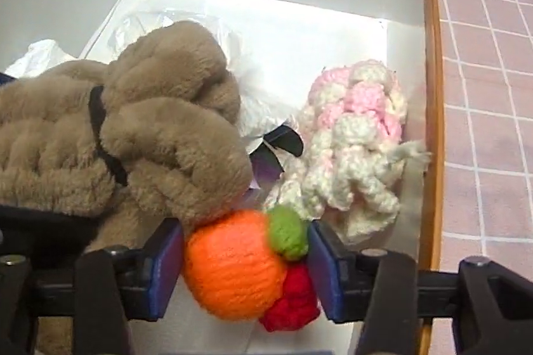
In this image, is the orange knitted fruit at (x=231, y=272) narrower than 7.3cm? Answer yes or no.
yes
Estimate how far from the lens the orange knitted fruit at (x=231, y=272) is. Roughly is fine.
14cm
